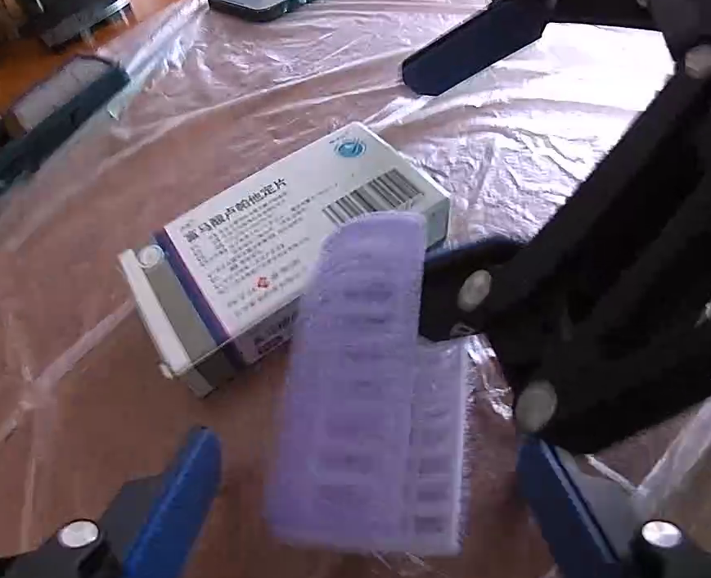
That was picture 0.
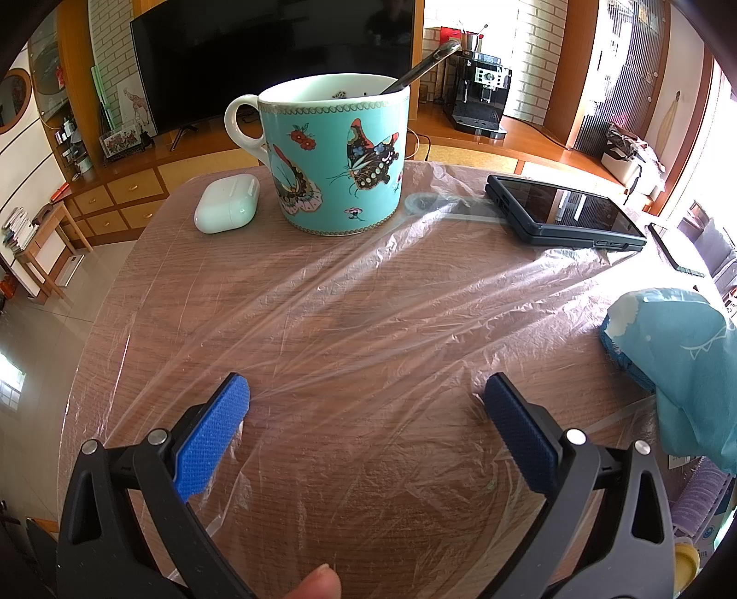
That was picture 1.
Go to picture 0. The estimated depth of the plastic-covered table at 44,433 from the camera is 5.2 in.
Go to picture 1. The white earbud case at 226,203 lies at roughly 6.3 in from the camera.
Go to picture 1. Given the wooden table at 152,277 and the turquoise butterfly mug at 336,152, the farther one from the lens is the wooden table.
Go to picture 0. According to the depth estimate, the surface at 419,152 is 7.1 in from the camera.
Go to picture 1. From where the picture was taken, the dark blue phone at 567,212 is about 6.5 in away.
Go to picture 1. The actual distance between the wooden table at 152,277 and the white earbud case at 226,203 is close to 2.7 in.
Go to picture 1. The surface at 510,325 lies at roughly 5.0 in from the camera.
